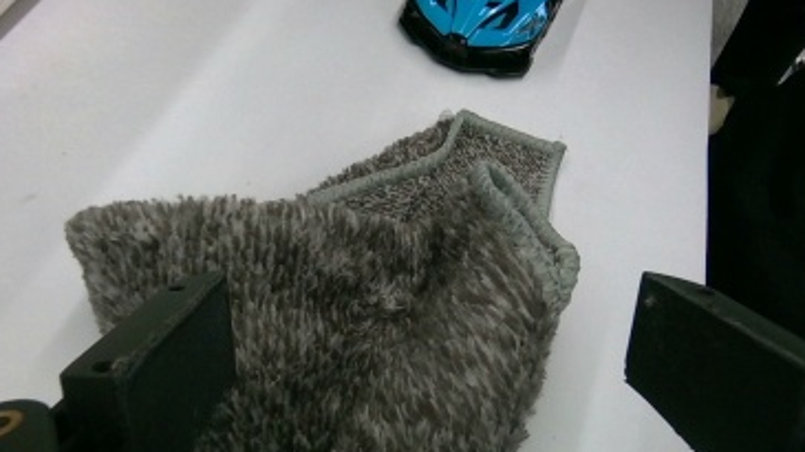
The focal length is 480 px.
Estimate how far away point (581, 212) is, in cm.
19.6
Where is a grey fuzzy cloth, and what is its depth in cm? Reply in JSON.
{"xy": [402, 272], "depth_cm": 14.5}
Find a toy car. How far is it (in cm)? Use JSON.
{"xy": [479, 34], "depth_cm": 21.2}
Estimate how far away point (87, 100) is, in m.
0.20
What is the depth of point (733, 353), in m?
0.07
